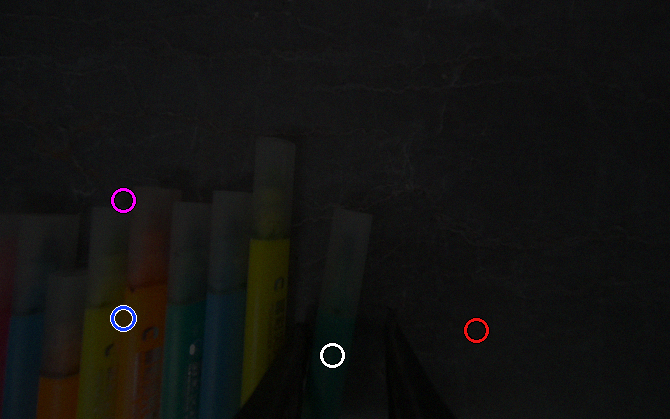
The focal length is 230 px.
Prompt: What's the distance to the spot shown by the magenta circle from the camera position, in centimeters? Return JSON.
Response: {"estimate_cm": 10.2}

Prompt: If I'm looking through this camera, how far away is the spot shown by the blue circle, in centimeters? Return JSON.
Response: {"estimate_cm": 9.1}

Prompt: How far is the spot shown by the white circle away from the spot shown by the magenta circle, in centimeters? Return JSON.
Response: {"estimate_cm": 10.6}

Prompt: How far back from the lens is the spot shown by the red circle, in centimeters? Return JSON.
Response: {"estimate_cm": 9.6}

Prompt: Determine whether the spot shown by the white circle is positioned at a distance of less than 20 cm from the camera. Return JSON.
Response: {"estimate": true}

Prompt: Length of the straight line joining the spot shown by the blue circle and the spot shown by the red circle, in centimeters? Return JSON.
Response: {"estimate_cm": 13.8}

